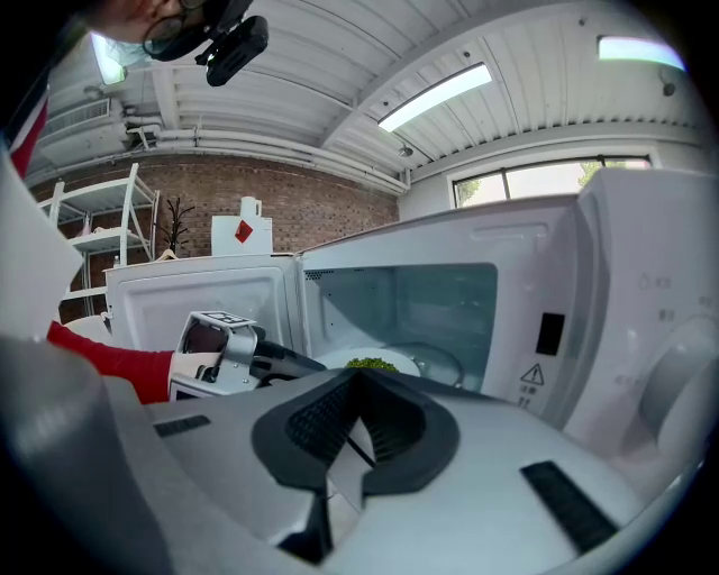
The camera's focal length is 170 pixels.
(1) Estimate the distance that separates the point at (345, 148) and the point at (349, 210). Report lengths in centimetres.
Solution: around 96.8 cm
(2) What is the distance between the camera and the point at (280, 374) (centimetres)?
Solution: around 16.9 cm
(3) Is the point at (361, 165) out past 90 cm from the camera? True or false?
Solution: true
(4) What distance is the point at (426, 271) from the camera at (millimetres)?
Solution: around 377 mm
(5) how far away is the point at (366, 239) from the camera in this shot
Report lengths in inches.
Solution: around 5.7 in
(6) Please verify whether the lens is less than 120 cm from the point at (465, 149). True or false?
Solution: false
